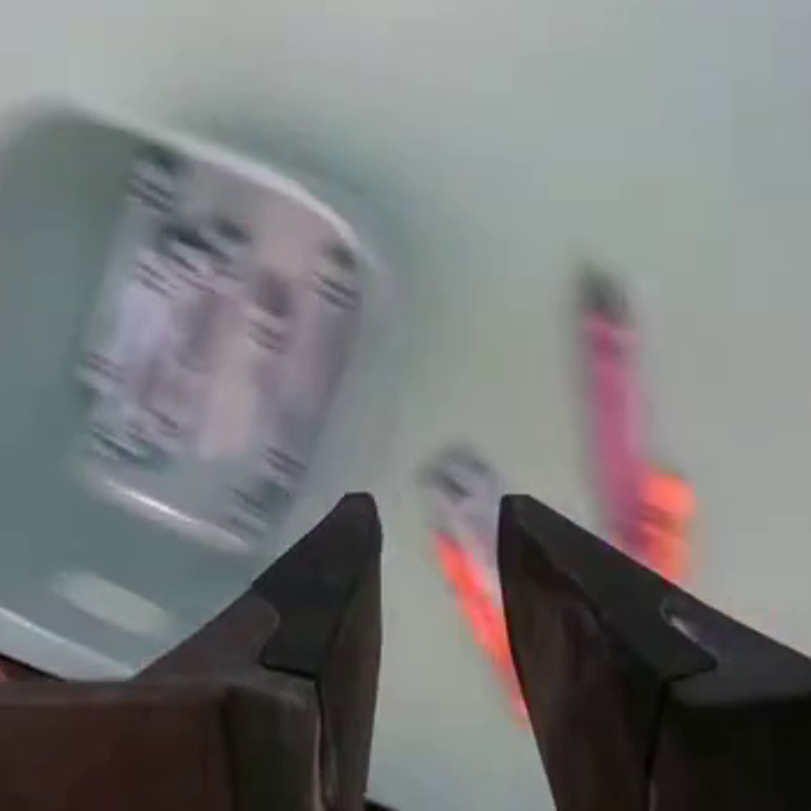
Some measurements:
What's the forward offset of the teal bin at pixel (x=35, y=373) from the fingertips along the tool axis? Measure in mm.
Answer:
About 170 mm
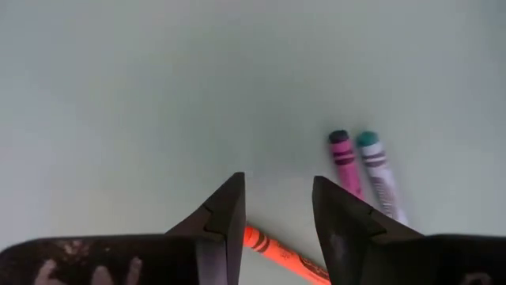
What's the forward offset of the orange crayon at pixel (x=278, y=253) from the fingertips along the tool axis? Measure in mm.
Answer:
About 12 mm
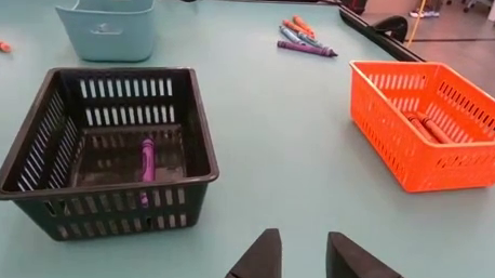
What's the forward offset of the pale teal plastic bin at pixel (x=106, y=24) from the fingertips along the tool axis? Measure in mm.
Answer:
About 329 mm
